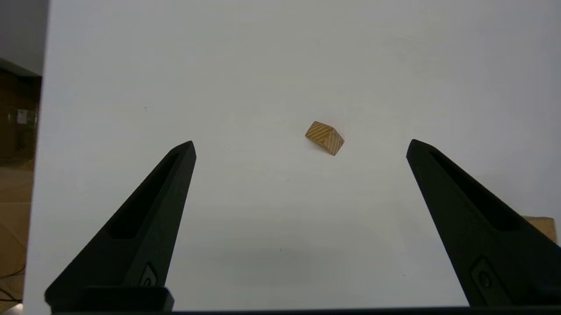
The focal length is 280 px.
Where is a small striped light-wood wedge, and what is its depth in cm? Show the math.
Position in the image: (324, 138)
Opposite edges: (310, 126), (340, 147)
Span in the image = √((340 - 310)² + (147 - 126)²) = 37 px
Physical span ≈ 4.8 cm
Depth = focal length × physical span / span in the image = 280 × 4.8 / 37 = 36.3 cm
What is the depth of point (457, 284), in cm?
36.2
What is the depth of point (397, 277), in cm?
36.1
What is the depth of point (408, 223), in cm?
36.8
